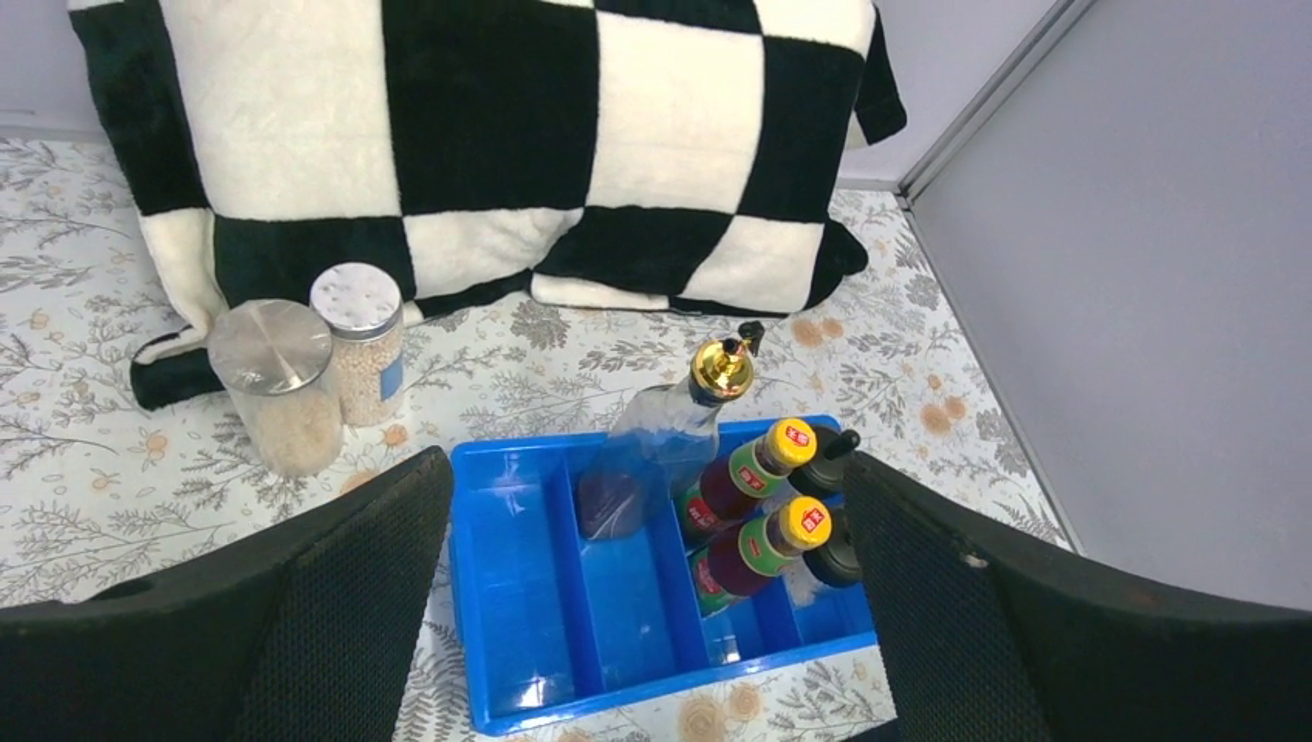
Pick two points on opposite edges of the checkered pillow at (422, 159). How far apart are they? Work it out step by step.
Physical size ~ 70.6 cm
Edge pixels: (136, 201), (896, 90)
Size in pixels = sqrt((896 - 136)**2 + (201 - 90)**2) = 768 px
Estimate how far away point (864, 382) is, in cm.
77.0
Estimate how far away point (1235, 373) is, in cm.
66.0
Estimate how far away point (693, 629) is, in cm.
51.4
